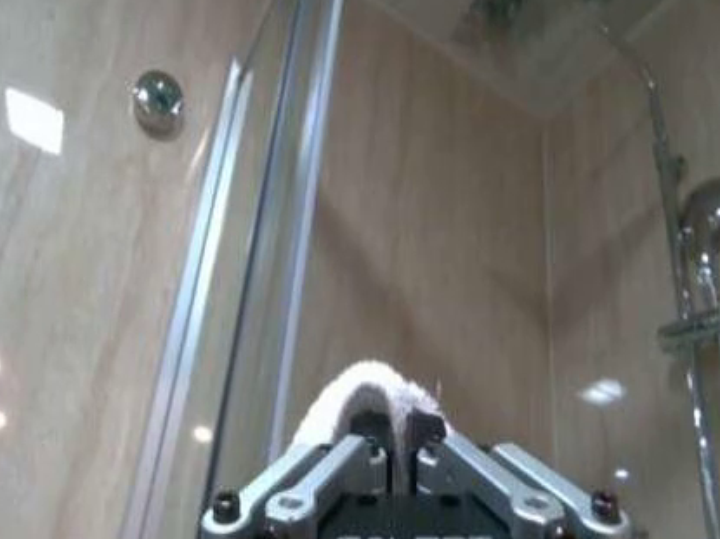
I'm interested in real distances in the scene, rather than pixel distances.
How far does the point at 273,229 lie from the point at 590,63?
1.115m

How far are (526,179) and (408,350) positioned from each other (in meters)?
0.556

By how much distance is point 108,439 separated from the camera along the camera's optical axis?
86.4 cm

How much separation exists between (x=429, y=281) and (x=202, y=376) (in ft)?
1.773

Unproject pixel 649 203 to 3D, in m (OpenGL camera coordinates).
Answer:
(0.611, 0.105, -1.179)

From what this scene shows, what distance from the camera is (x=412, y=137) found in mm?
1341

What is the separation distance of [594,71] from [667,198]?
407 mm

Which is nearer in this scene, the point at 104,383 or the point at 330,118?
the point at 104,383

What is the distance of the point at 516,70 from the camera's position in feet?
4.797

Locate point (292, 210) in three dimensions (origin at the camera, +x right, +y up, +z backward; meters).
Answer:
(-0.071, 0.047, -0.594)

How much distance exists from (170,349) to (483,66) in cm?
97.6

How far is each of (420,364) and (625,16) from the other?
2.599 ft

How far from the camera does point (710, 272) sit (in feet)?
3.273

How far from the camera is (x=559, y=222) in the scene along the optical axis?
1.411 metres

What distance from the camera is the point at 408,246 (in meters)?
1.243

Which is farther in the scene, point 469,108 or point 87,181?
point 469,108

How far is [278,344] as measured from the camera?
0.532 metres

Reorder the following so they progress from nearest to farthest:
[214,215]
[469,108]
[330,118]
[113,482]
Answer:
[113,482]
[214,215]
[330,118]
[469,108]

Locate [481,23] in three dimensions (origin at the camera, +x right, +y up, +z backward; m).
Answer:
(0.301, 0.458, -1.383)

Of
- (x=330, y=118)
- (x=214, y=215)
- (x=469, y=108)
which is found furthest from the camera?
(x=469, y=108)

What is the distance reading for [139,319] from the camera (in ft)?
3.062

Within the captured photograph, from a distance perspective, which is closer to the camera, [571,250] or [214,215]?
[214,215]

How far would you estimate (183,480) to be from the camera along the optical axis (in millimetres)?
846
